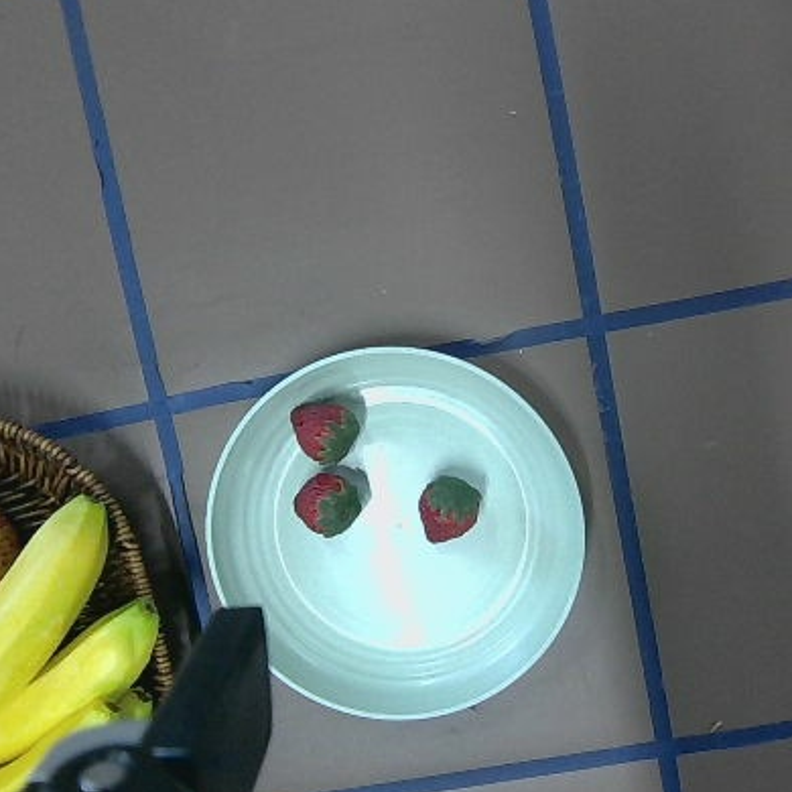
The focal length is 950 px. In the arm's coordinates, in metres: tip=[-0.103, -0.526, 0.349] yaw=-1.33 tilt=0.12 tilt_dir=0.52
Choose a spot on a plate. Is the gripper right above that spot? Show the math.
Plate: pixel (488, 632)
Going straight down, the gripper lands at: (542, 406)
Offset right in the image ≈ -0.030 m
Offset up in the image ≈ -0.121 m
Image right, in the arm's axes = (cos(yaw), sin(yaw)) = (cos(-1.33), sin(-1.33)) = (0.238, -0.971)
Image up, in the arm's axes = (-sin(yaw), cos(yaw)) = (0.971, 0.238)
Move = offset right × image right + offset up × image up = -0.030 × (0.238, -0.971) + (-0.121) × (0.971, 0.238) = (-0.125, 0.000) m
New position = tip + move = (-0.103, -0.526) + (-0.125, 0.000) = (-0.228, -0.526) m
Distance to move = √((-0.125)² + 0.000²) = 0.125 m
Lined up (within 0.02 m)? 0.125 ≥ 0.02, so no
